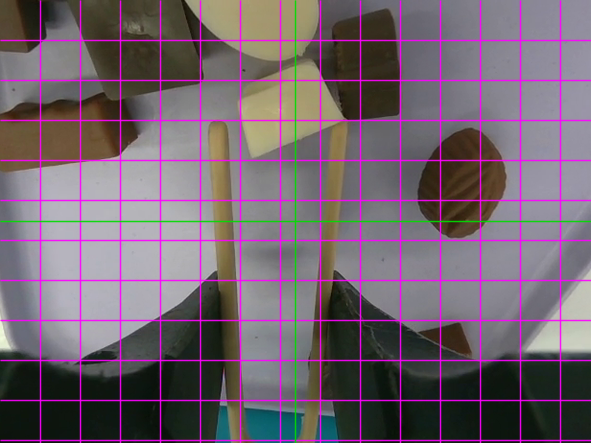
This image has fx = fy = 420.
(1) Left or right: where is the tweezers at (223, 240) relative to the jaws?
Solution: Left.
